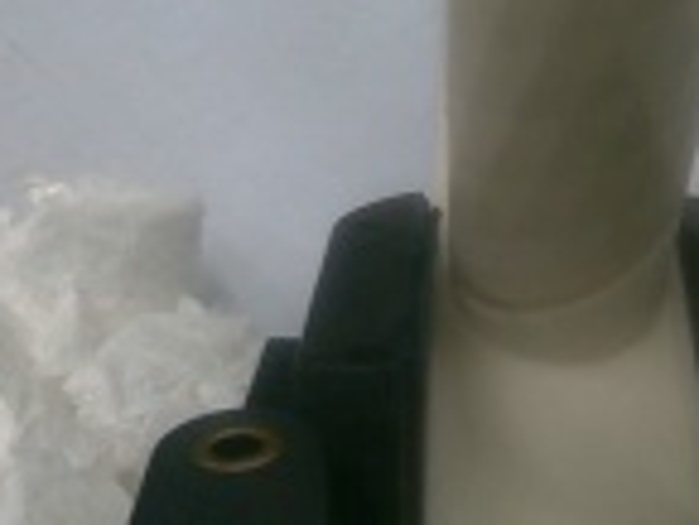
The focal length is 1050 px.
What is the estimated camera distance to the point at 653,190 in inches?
3.56

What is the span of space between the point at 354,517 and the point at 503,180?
3.1 cm

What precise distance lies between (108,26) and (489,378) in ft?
0.753

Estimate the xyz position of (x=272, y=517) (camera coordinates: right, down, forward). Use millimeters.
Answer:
(-5, 16, 67)

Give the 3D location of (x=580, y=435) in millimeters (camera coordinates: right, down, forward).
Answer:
(20, 15, 89)

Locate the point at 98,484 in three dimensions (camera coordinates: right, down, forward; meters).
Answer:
(-0.045, 0.040, 0.196)

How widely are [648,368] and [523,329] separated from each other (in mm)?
12

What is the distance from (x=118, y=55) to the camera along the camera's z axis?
0.943 ft

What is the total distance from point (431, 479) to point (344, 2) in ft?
0.774

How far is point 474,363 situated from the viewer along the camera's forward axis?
96 mm

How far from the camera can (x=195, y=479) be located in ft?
0.232

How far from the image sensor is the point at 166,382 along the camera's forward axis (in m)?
0.203

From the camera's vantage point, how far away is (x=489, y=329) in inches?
3.86

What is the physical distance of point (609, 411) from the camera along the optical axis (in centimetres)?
9.0

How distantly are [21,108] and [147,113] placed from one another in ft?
0.102

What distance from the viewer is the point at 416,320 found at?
0.286ft

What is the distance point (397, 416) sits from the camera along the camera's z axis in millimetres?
79

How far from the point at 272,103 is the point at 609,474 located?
200 millimetres
